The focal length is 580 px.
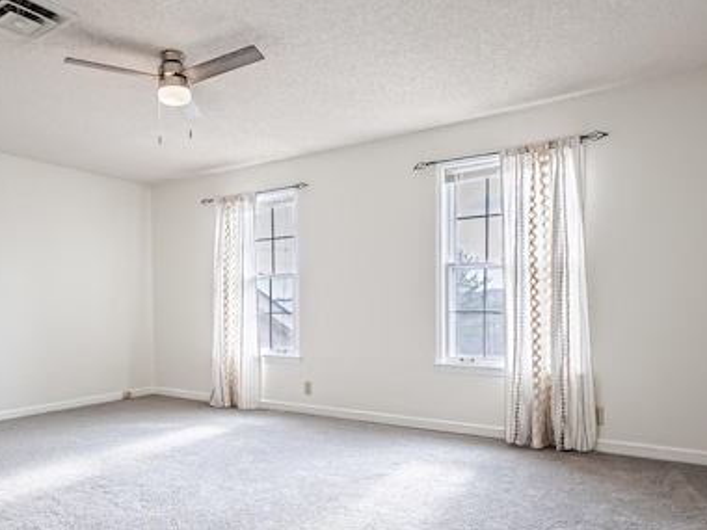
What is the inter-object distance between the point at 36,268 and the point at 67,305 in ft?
1.70

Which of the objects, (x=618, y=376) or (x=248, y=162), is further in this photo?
(x=248, y=162)

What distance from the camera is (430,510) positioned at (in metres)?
2.96

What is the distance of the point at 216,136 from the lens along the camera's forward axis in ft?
16.3

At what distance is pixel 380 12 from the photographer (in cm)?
309

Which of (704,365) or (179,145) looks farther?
(179,145)

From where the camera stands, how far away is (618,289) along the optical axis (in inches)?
168

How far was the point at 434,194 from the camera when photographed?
501cm

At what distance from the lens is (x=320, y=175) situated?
5.59 m

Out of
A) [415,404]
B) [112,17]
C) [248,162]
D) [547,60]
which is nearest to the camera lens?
[112,17]

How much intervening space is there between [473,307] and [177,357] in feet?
11.4

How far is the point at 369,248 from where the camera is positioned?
530 centimetres

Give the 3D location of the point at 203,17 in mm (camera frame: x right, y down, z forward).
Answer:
(-779, -1261, 3019)

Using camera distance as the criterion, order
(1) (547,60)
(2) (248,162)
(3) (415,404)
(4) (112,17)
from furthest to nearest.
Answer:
(2) (248,162) → (3) (415,404) → (1) (547,60) → (4) (112,17)

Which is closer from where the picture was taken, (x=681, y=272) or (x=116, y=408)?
(x=681, y=272)

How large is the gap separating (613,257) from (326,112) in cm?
229

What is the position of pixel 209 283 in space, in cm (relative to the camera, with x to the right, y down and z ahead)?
(-161, 21, 632)

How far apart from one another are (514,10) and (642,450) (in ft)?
9.61

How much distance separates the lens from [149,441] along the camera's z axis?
14.0ft

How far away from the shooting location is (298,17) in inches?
122

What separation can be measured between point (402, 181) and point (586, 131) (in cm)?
144

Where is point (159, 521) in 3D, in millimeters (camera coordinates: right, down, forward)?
(-957, 1264, 2694)

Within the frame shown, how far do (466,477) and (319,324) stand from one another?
2.32m
